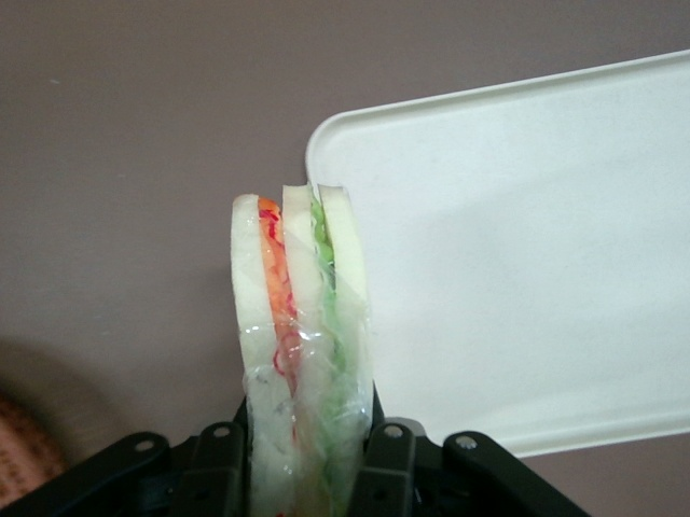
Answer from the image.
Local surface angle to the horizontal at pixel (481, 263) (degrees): 1
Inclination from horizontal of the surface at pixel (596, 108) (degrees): 0
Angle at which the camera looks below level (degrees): 87
